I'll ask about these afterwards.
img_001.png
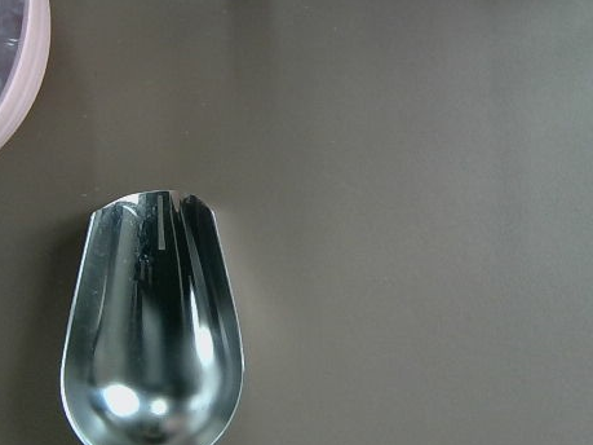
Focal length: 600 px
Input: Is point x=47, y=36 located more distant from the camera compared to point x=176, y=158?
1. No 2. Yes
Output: 1
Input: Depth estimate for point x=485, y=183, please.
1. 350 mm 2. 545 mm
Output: 1
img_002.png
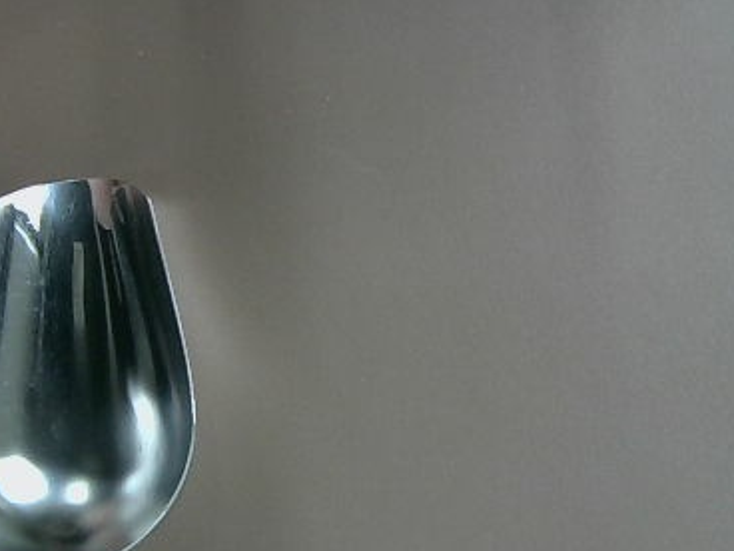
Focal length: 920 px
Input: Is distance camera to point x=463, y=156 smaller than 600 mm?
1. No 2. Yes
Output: 2
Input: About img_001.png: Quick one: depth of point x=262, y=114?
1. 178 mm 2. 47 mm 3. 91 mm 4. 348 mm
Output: 4
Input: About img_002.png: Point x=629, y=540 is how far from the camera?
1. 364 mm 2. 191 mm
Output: 1
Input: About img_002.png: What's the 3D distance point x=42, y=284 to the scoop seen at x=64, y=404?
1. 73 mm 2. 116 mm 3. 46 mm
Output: 3
